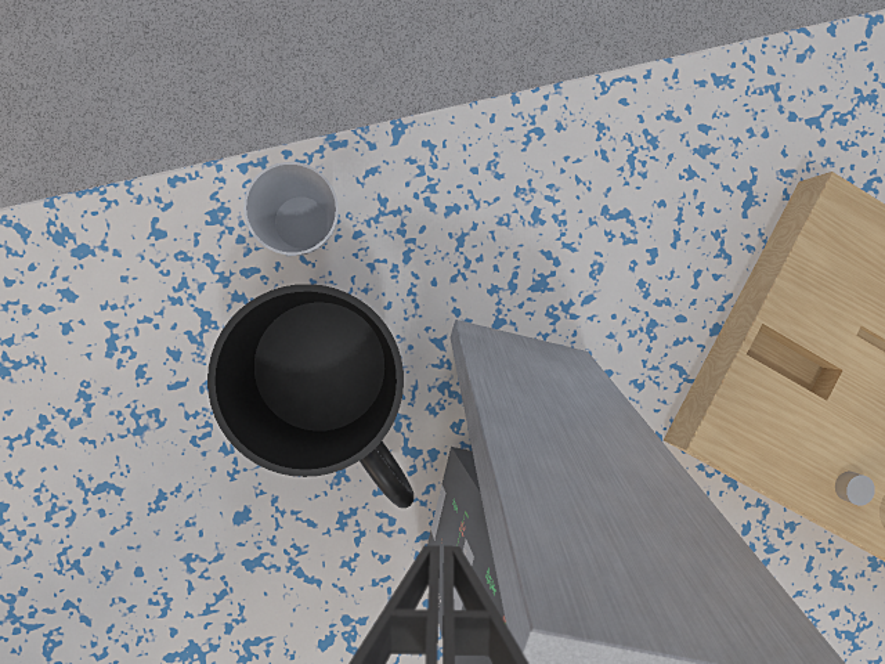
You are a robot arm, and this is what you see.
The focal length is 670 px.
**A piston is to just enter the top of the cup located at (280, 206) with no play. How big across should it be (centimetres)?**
~4.3cm

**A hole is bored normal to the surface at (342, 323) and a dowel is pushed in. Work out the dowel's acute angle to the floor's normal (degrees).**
~0°

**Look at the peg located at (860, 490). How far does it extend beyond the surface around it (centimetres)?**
~1.0cm

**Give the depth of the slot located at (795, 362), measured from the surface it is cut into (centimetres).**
~1.7cm

